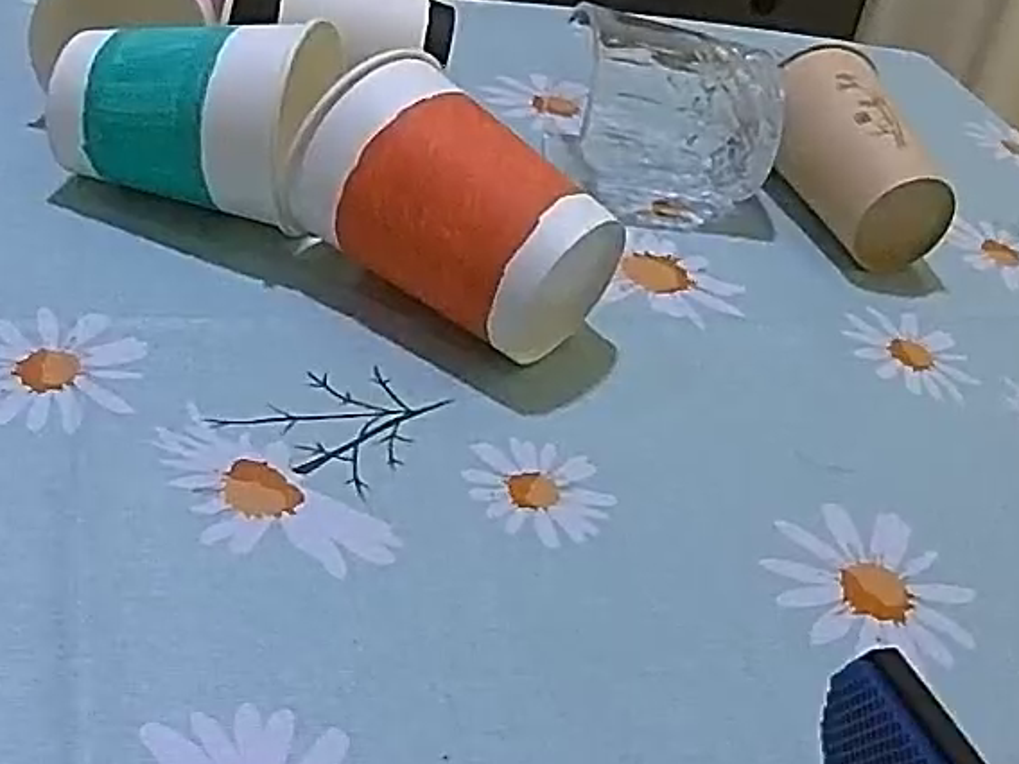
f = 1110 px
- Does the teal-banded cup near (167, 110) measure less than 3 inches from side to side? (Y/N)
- Y.
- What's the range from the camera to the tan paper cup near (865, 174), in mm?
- About 412 millimetres.
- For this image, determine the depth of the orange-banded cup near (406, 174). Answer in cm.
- About 33.1 centimetres.
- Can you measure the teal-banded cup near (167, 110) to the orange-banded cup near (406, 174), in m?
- About 0.085 metres.
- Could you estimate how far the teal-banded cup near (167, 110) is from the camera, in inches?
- About 13.9 inches.
